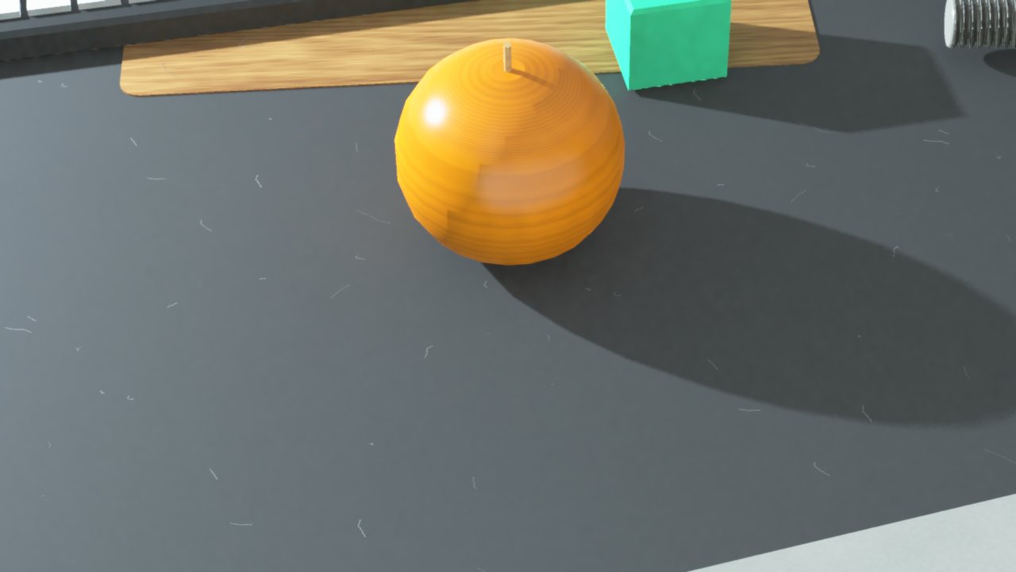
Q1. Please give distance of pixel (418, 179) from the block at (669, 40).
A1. From pixel (418, 179) to the block at (669, 40) it is 13.3 cm.

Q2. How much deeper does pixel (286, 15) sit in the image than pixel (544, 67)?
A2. Pixel (286, 15) sits deeper in the scene than pixel (544, 67), by 12.6 cm.

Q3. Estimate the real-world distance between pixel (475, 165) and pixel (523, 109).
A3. The segment joining pixel (475, 165) and pixel (523, 109) has a length of 2.4 cm.

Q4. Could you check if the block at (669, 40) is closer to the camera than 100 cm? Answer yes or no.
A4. Yes.

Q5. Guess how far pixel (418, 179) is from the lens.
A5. The camera sees pixel (418, 179) at a depth of 72.0 cm.

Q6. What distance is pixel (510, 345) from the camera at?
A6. The estimated depth of pixel (510, 345) from the camera is 72.7 cm.

